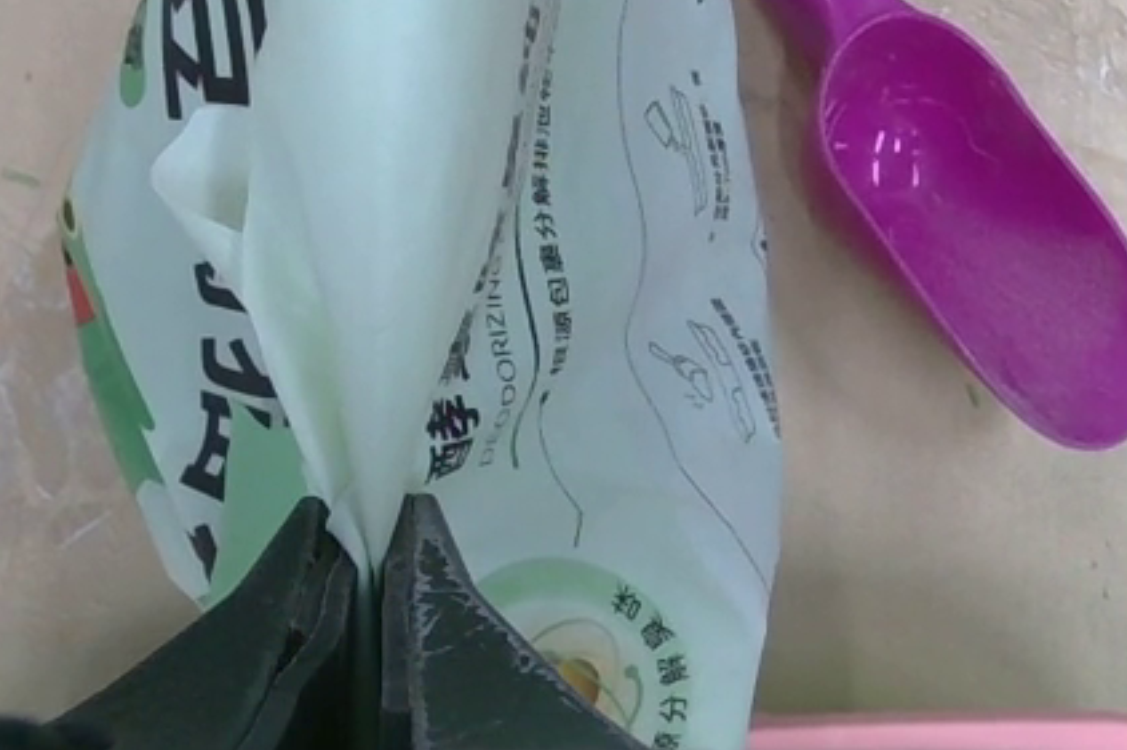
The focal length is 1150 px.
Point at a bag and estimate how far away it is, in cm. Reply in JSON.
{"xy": [415, 222], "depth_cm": 12.5}
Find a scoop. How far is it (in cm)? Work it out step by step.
Pixel: (957, 196)
Edges: (807, 172), (961, 33)
Apparent size = √((961 - 807)² + (172 - 33)²) = 207 px
Actual size ≈ 5.7 cm
Distance from the camera = focal length · actual size / apparent size = 1150 · 5.7 / 207 = 31.7 cm
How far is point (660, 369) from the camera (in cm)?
20.1
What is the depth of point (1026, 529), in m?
0.327
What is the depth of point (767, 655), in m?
0.329
